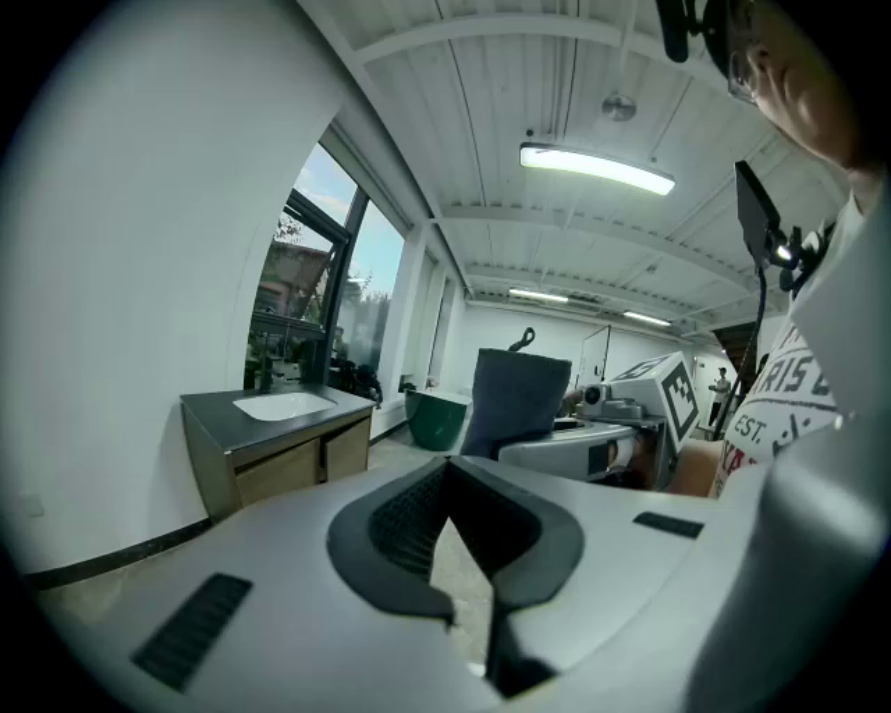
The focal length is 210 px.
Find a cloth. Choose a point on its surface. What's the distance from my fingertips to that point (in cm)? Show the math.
Where the fingertips would meet: pixel (460, 451), depth ≈ 11.0 cm
Cloth: pixel (519, 401), depth ≈ 12.7 cm
Forward = object depth - fingertip depth = 12.7 - 11.0 = 1.7 cm
Right of the fingertips ≈ 3.9 cm
Down from the fingertips ≈ -2.4 cm
Distance = √(forward² + right² + down²) = √(1.7² + 3.9² + (-2.4)²) = 4.9 cm
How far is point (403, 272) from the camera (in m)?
2.459
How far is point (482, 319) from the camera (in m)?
4.598
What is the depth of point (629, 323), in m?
3.760
